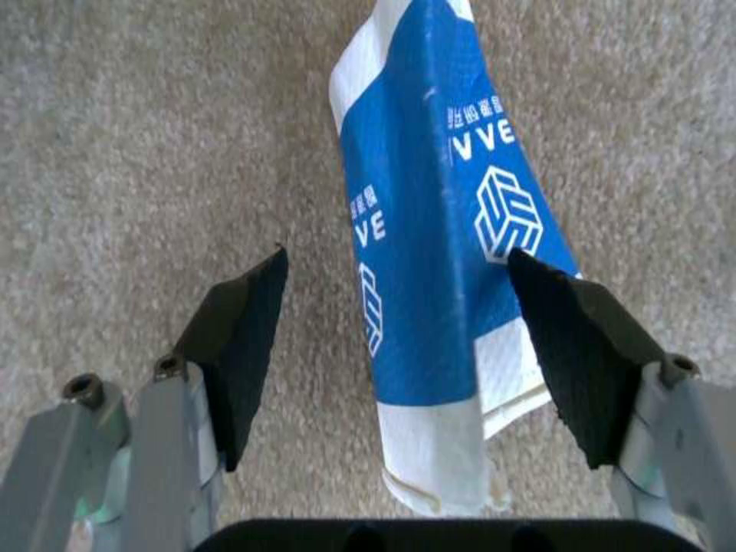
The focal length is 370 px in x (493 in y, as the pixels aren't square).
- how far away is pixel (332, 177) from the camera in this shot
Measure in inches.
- about 5.8 in
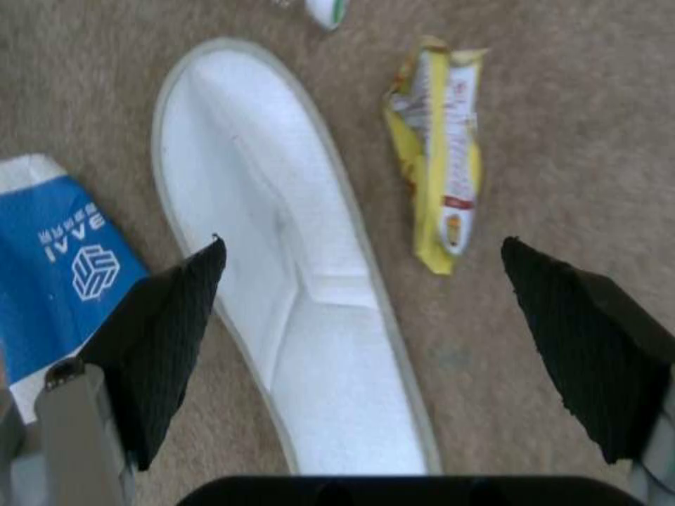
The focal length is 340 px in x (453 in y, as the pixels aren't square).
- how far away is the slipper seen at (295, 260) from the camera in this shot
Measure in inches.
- about 7.9 in
